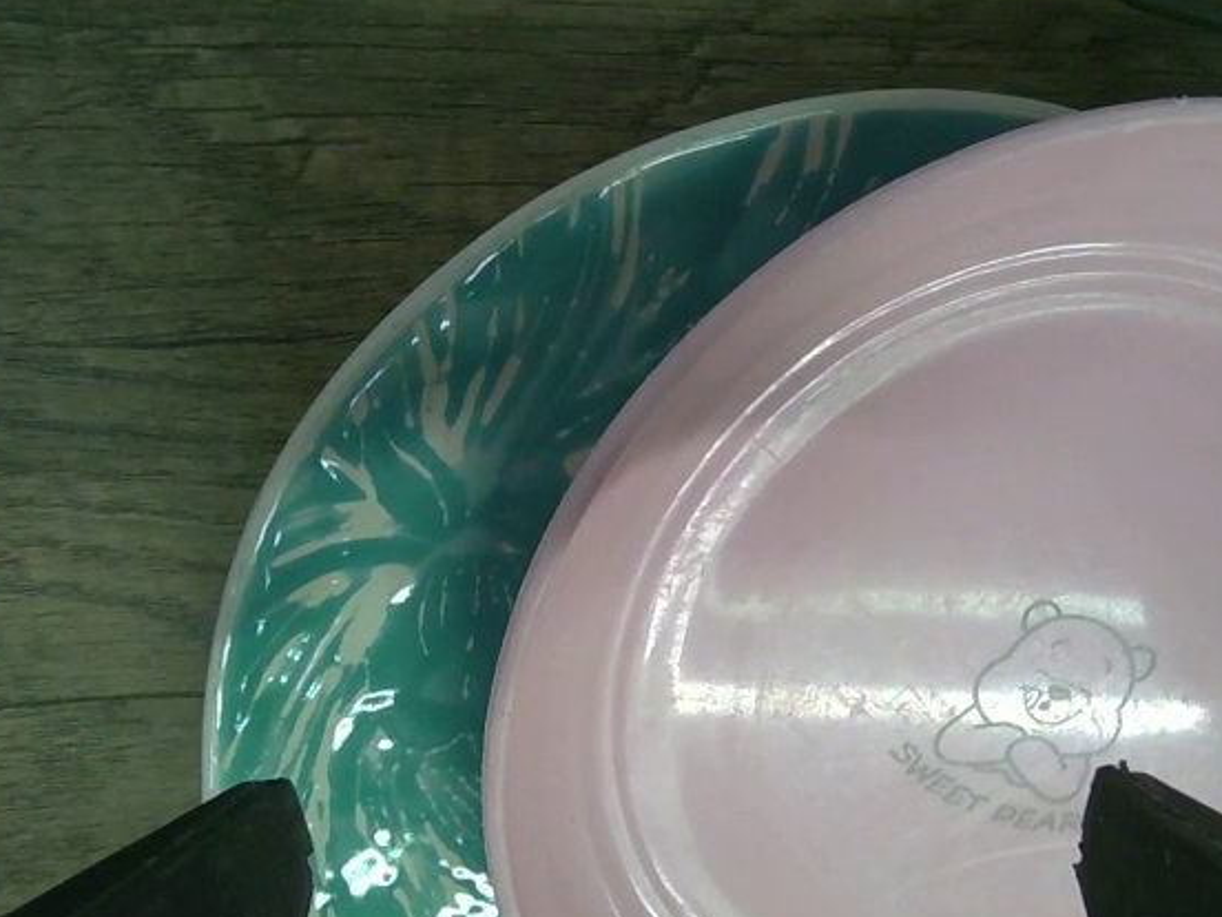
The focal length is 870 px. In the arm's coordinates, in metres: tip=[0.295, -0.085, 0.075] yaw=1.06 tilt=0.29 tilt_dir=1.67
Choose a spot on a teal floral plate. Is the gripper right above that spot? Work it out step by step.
Teal floral plate: pixel (410, 495)
Spot straight below the gripper: (628, 665)
Error right in the image ~ -0.030 m
Error up in the image ~ 0.029 m
Image right, in the arm's axes = (cos(yaw), sin(yaw)) = (cos(1.06), sin(1.06)) = (0.489, 0.872)
Image up, in the arm's axes = (-sin(yaw), cos(yaw)) = (-0.872, 0.489)
Move = error right * image right + error up * image up = -0.030 * (0.489, 0.872) + 0.029 * (-0.872, 0.489) = (-0.040, -0.012) m
New position = tip + move = (0.295, -0.085) + (-0.040, -0.012) = (0.255, -0.097) m
Distance to move = sqrt((-0.040)**2 + (-0.012)**2) = 0.042 m
Lined up (within 0.02 m)? 0.042 >= 0.02, so no
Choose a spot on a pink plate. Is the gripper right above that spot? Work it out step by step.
Pink plate: pixel (997, 506)
Spot straight below the gripper: (628, 665)
Error right in the image ~ 0.063 m
Error up in the image ~ 0.020 m
Image right, in the arm's axes = (cos(yaw), sin(yaw)) = (cos(1.06), sin(1.06)) = (0.489, 0.872)
Image up, in the arm's axes = (-sin(yaw), cos(yaw)) = (-0.872, 0.489)
Move = error right * image right + error up * image up = 0.063 * (0.489, 0.872) + 0.020 * (-0.872, 0.489) = (0.013, 0.065) m
New position = tip + move = (0.295, -0.085) + (0.013, 0.065) = (0.308, -0.020) m
Distance to move = sqrt(0.013**2 + 0.065**2) = 0.066 m
Lined up (within 0.02 m)? 0.066 >= 0.02, so no
